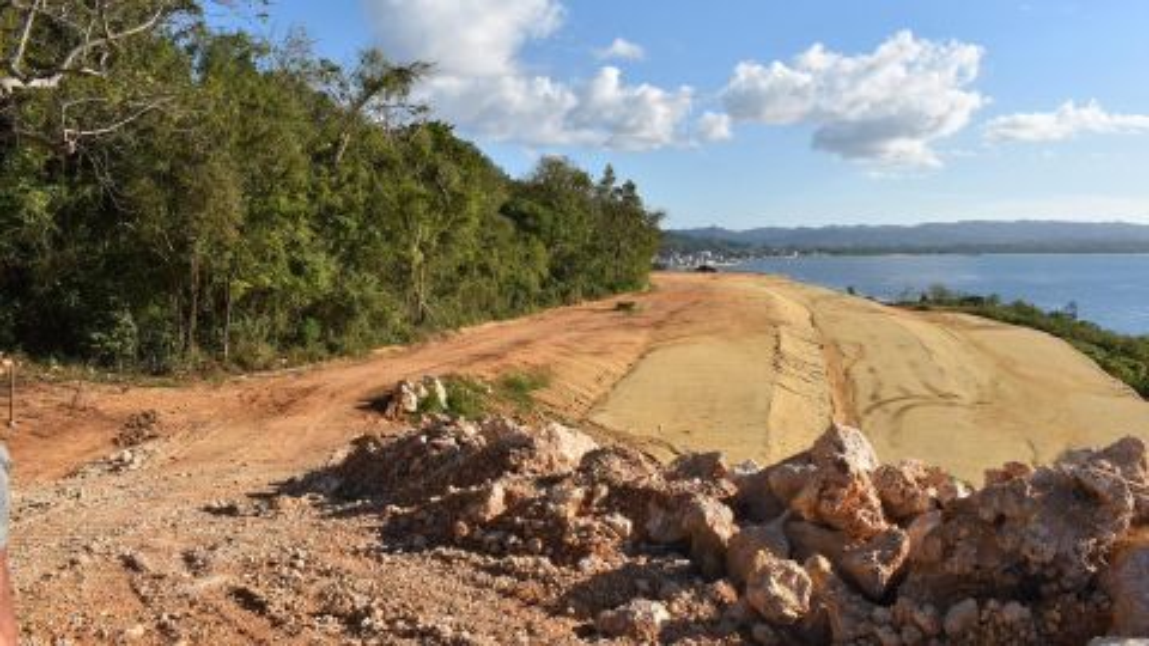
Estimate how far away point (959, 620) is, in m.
6.316
